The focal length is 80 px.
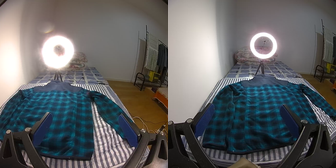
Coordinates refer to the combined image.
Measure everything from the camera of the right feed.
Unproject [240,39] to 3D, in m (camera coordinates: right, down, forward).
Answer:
(-0.246, -1.007, 1.601)

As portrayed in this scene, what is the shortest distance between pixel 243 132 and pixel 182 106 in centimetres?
33.6

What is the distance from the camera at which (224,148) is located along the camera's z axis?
23.3cm

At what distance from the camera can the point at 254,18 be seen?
4.524ft

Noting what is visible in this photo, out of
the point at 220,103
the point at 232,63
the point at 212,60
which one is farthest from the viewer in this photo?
the point at 232,63

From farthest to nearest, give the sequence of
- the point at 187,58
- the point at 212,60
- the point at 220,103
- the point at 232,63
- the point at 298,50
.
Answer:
1. the point at 298,50
2. the point at 232,63
3. the point at 212,60
4. the point at 220,103
5. the point at 187,58

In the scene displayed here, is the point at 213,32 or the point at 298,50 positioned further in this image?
the point at 298,50

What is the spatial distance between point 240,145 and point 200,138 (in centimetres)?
20.9

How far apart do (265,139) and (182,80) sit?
0.496m

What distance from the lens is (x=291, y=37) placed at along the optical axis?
1656mm

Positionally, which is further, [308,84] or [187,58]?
[308,84]

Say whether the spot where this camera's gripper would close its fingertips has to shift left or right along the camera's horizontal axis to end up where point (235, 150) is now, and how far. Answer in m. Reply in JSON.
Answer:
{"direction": "left", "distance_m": 0.050}

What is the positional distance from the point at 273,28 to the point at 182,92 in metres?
2.056

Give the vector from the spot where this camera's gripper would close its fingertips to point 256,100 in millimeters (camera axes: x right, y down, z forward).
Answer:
(42, 86, 412)

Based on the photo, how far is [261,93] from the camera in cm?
62.2

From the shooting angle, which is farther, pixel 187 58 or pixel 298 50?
pixel 298 50

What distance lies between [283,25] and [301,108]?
6.503ft

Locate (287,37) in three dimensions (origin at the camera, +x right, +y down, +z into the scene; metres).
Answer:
(0.955, -1.173, 1.657)

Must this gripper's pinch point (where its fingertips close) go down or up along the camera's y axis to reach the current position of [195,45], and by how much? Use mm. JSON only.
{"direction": "up", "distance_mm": 277}

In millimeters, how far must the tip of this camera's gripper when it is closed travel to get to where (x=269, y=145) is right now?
283

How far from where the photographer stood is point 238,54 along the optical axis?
141.1cm

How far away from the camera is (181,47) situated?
0.817ft

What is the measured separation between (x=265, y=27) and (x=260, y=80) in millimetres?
1476

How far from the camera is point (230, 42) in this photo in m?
1.185

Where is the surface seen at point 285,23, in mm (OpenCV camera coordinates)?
(910, -1529, 1457)

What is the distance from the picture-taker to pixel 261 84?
76.1 centimetres

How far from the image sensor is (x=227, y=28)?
928 mm
